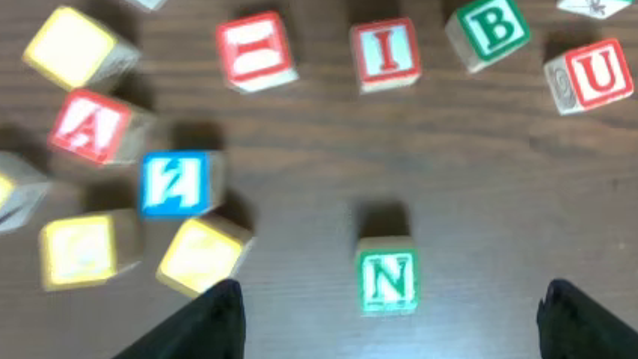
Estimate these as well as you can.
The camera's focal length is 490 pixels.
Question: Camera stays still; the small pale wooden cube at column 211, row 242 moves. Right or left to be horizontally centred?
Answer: Right.

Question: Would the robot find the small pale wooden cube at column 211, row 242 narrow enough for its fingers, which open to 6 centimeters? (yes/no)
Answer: Yes.

